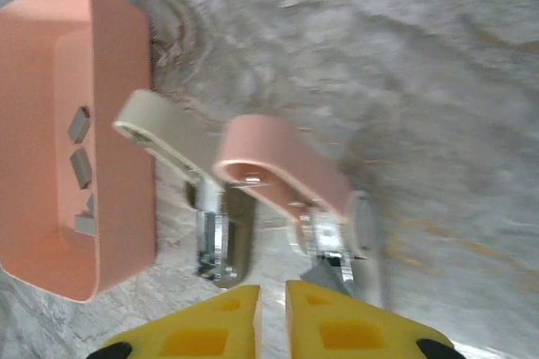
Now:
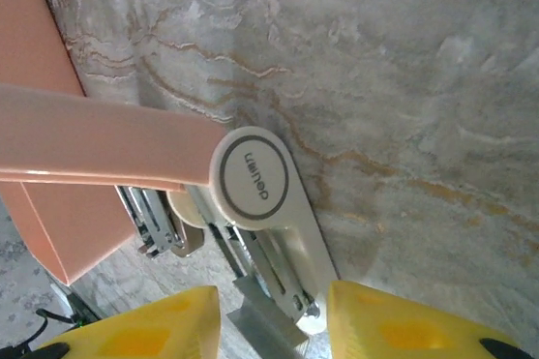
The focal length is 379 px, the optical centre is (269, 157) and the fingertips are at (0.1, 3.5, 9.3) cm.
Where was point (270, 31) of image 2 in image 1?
[385, 139]
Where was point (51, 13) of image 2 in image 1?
[152, 68]
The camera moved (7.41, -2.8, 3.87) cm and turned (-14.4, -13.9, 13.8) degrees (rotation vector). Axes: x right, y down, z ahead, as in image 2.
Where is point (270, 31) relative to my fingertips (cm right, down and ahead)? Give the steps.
Same point in image 1: (385, 139)
Lens distortion: small
Without the rotation = (385, 139) rotated by (14.4, 13.9, -13.8) degrees = (484, -13)
Disparity in x = 484 - 270 = 214 px
Pixels from centre = 484 - 269 = 215 px
Depth = (focal length * move right - pixels from centre * move ahead) / disparity = (379 * 7.41 - 215 * 3.87) / 214 = (2808.39 - 832.05) / 214 = 1976.34 / 214 = 9.2 cm
Right of the camera = (x - centre x) * depth / focal length = (270 - 269) * 9.2 / 379 = 0.0 cm
Down from the camera = (y - centre y) * depth / focal length = (31 - 157) * 9.2 / 379 = -3.1 cm
Offset = (right, down, depth) - fingertips = (0.0, -3.1, 9.2) - (0.1, 3.5, 9.3) = (-0.1, -6.6, -0.1) cm
Between the fingers? no
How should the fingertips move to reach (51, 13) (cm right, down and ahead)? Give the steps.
Same point in image 1: (152, 68)
Lens distortion: small
Without the rotation = (152, 68) rotated by (14.4, 13.9, -13.8) degrees = (212, -11)
Disparity in x = 212 - 51 = 161 px
Pixels from centre = 212 - 269 = -57 px
Depth = (focal length * move right - pixels from centre * move ahead) / disparity = (379 * 7.41 - (-57) * 3.87) / 161 = (2808.39 - (-220.59)) / 161 = 3028.98 / 161 = 18.8 cm
Right of the camera = (x - centre x) * depth / focal length = (51 - 269) * 18.8 / 379 = -10.8 cm
Down from the camera = (y - centre y) * depth / focal length = (13 - 157) * 18.8 / 379 = -7.1 cm
Offset = (right, down, depth) - fingertips = (-10.8, -7.1, 18.8) - (0.1, 3.5, 9.3) = (-10.9, -10.6, 9.5) cm
Between the fingers? no
